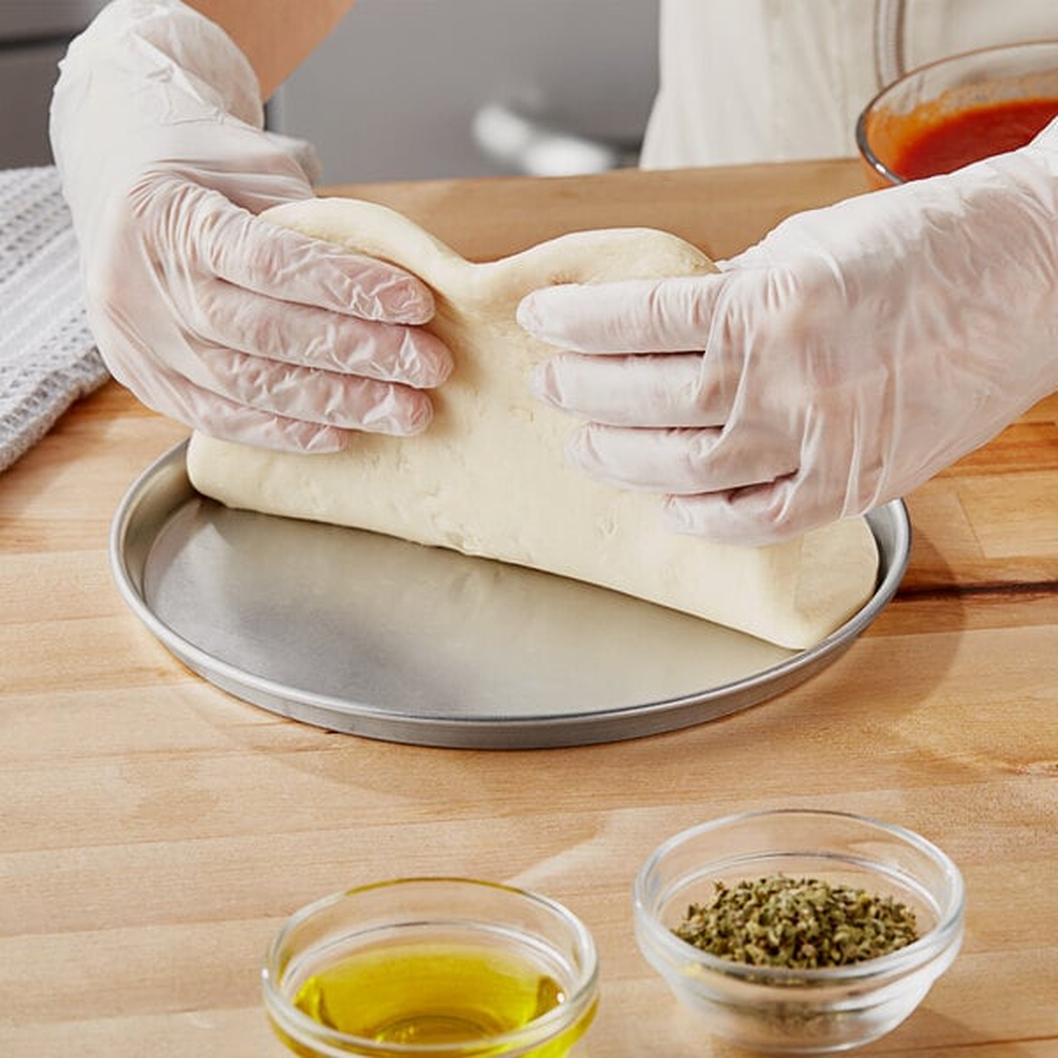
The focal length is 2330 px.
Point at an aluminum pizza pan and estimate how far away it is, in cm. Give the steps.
Position in the image: (436, 626)
Opposite edges: (119, 584), (831, 662)
Apparent span = √((831 − 119)² + (662 − 584)²) = 716 px
True span ≈ 24.9 cm
Depth = focal length × true span / apparent span = 2330 × 24.9 / 716 = 81.0 cm
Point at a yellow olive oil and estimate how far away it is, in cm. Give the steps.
Position in the image: (429, 995)
Opposite edges: (295, 998), (563, 995)
Apparent span = √((563 − 295)² + (998 − 995)²) = 268 px
True span ≈ 7.1 cm
Depth = focal length × true span / apparent span = 2330 × 7.1 / 268 = 61.7 cm
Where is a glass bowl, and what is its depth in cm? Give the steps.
Position in the image: (785, 990)
Opposite edges: (637, 923), (961, 930)
Apparent span = √((961 − 637)² + (930 − 923)²) = 324 px
True span ≈ 8.6 cm
Depth = focal length × true span / apparent span = 2330 × 8.6 / 324 = 61.8 cm
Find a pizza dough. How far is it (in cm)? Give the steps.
Position in the image: (521, 448)
Opposite edges: (267, 216), (849, 612)
Apparent span = √((849 − 267)² + (612 − 216)²) = 704 px
True span ≈ 24.7 cm
Depth = focal length × true span / apparent span = 2330 × 24.7 / 704 = 81.7 cm
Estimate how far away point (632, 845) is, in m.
0.706
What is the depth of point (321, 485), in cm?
87.4
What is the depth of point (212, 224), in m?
0.825
